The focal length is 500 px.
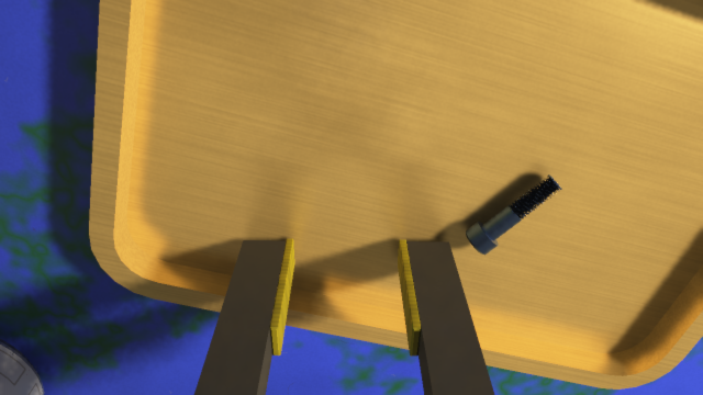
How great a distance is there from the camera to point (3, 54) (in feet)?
0.428

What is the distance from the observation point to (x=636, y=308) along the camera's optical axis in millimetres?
173

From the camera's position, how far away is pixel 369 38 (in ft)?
0.419

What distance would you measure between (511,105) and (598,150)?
3.0cm

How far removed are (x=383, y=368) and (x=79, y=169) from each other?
12.4 cm

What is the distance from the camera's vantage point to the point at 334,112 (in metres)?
0.137

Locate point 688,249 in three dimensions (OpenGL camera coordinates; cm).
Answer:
(10.8, -1.7, -16.2)

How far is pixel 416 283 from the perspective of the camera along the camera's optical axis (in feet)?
0.449

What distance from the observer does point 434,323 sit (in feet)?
0.406

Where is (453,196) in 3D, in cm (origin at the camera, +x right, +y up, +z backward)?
(3.0, 0.0, -15.0)

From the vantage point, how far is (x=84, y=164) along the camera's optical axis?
0.146m

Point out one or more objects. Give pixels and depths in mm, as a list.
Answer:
- bolt (510, 216): 146 mm
- tray (415, 161): 144 mm

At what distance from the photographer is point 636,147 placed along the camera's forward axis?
0.144 meters
